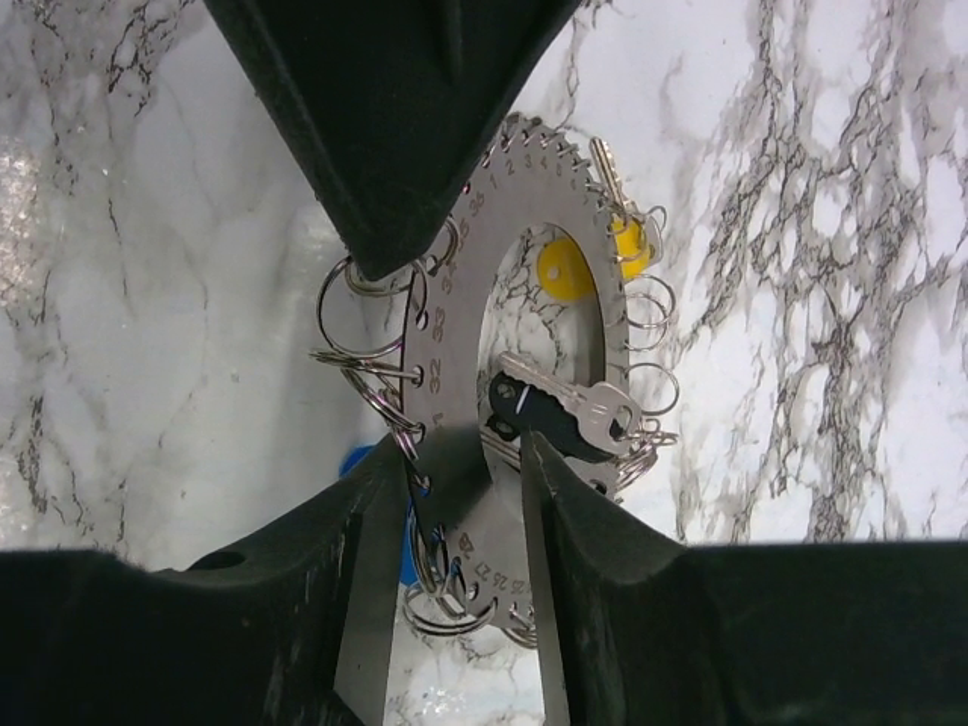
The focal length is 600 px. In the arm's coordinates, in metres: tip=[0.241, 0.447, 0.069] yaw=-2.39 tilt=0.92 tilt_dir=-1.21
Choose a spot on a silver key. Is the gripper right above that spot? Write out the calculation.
Silver key: at (599, 407)
Where the gripper would land: (463, 444)
Offset right in the picture: about 0.062 m
Offset up in the picture: about 0.004 m
Picture right, in the arm's axes = (cos(yaw), sin(yaw)) = (cos(-2.39), sin(-2.39)) = (-0.731, -0.683)
Picture up, in the arm's axes = (-sin(yaw), cos(yaw)) = (0.683, -0.731)
Move = offset right * picture right + offset up * picture up = 0.062 * (-0.731, -0.683) + 0.004 * (0.683, -0.731) = (-0.043, -0.045) m
Goal = tip + move = (0.241, 0.447) + (-0.043, -0.045) = (0.198, 0.402) m
Distance to move = sqrt((-0.043)^2 + (-0.045)^2) = 0.062 m
Lined up (within 0.02 m)? 0.062 >= 0.02, so no
